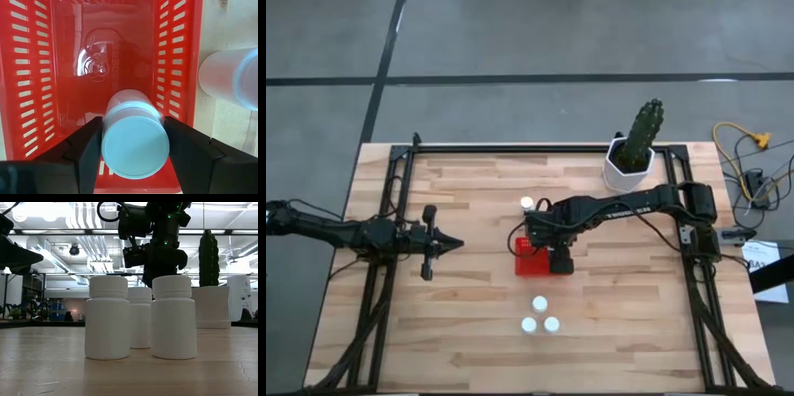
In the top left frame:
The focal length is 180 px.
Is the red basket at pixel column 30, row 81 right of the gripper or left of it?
left

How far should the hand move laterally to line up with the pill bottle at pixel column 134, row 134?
left: 4 mm

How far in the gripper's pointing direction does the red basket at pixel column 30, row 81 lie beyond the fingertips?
23 mm

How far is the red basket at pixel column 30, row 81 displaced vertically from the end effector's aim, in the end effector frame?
up: 22 mm

